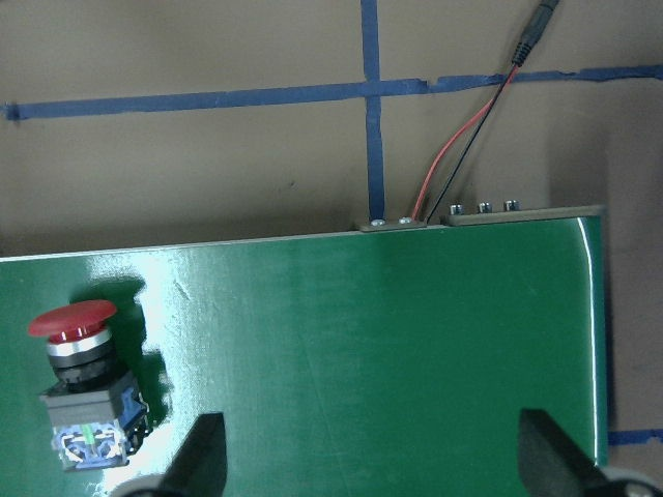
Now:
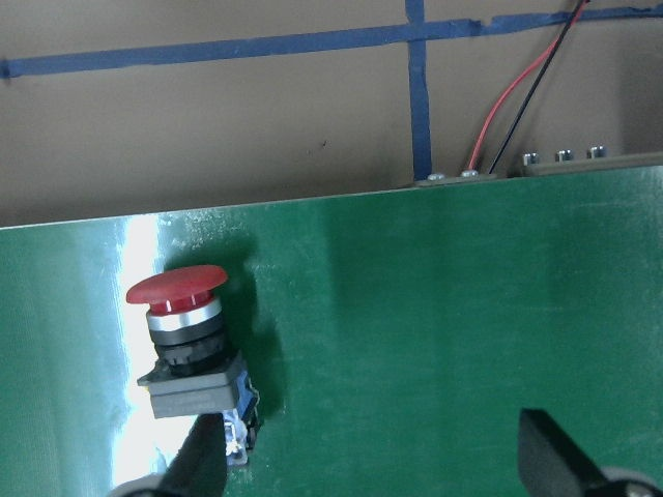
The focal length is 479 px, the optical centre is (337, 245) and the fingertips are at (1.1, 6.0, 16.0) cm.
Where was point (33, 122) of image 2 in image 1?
[38, 160]
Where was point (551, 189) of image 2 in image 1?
[470, 238]
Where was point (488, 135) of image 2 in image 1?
[432, 179]
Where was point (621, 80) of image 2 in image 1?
[548, 134]
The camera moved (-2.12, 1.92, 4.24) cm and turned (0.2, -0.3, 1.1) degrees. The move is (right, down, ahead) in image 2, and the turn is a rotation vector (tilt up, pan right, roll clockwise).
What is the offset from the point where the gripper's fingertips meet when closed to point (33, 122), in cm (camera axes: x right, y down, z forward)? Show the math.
In image 1: (38, 160)
Lens distortion: small
Corrected for the turn = (38, 160) rotated by (-0.2, 0.3, -1.1) degrees = (40, 168)
Parallax in y = 168 - 122 = 46 px
Pixels from centre = 168 - 245 = -77 px
Depth = (focal length * move down - pixels from centre * move ahead) / parallax = (479 * 1.92 - (-77) * 4.24) / 46 = (919.68 - (-326.48)) / 46 = 1246.16 / 46 = 27.1 cm
Right of the camera = (x - centre x) * depth / focal length = (33 - 337) * 27.1 / 479 = -17.2 cm
Down from the camera = (y - centre y) * depth / focal length = (122 - 245) * 27.1 / 479 = -7.0 cm
From the fingertips = (right, down, depth) - fingertips = (-17.2, -7.0, 27.1) - (1.1, 6.0, 16.0) = (-18.3, -13.0, 11.1) cm
Between the fingers? no
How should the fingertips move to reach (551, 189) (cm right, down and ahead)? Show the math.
In image 1: (470, 238)
Lens distortion: small
Corrected for the turn = (470, 238) rotated by (-0.2, 0.3, -1.1) degrees = (473, 237)
Parallax in x = 473 - 551 = -78 px
Pixels from centre = 473 - 337 = 136 px
Depth = (focal length * move right - pixels from centre * move ahead) / parallax = (479 * (-2.12) - 136 * 4.24) / (-78) = (-1015.48 - 576.64) / (-78) = -1592.12 / (-78) = 20.4 cm
Right of the camera = (x - centre x) * depth / focal length = (551 - 337) * 20.4 / 479 = 9.1 cm
Down from the camera = (y - centre y) * depth / focal length = (189 - 245) * 20.4 / 479 = -2.4 cm
From the fingertips = (right, down, depth) - fingertips = (9.1, -2.4, 20.4) - (1.1, 6.0, 16.0) = (8.0, -8.4, 4.4) cm
Between the fingers? no
